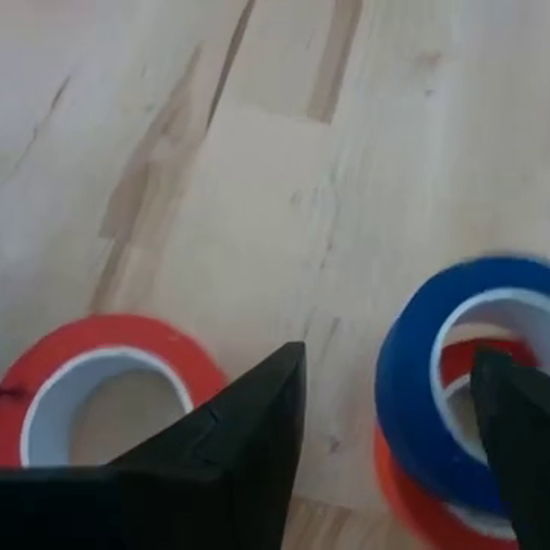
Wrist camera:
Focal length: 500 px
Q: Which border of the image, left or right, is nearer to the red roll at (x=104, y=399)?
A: left
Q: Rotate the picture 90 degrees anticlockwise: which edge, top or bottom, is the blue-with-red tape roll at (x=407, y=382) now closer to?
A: top
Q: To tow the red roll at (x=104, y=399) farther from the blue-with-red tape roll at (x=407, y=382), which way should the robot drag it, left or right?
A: left
